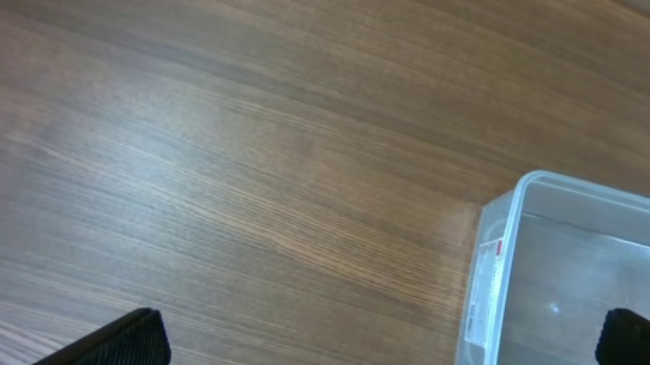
The scene depth at the container seen at x=588, y=250 is 17.3 in.
To bring the tool in line with the container seen at x=588, y=250, nudge it right.
